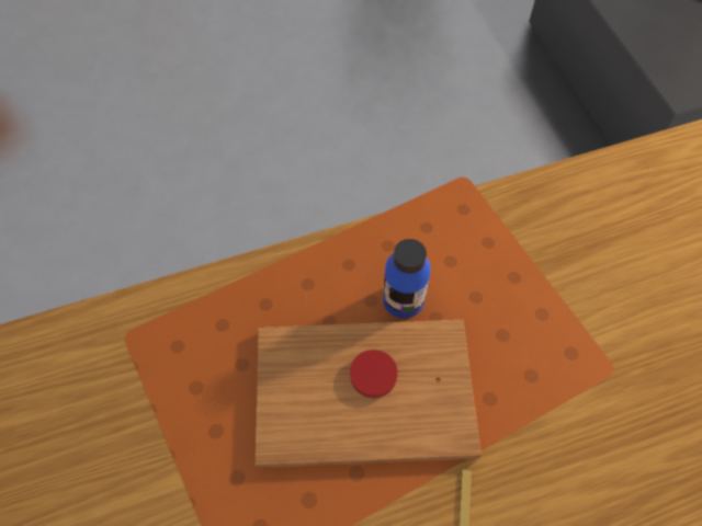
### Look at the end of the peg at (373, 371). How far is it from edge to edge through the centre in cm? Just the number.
5

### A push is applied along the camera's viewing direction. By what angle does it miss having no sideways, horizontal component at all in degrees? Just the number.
29

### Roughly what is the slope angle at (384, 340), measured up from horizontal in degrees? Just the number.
0

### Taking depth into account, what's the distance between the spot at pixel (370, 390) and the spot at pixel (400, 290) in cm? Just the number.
10

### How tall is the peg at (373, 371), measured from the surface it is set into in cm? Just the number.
1

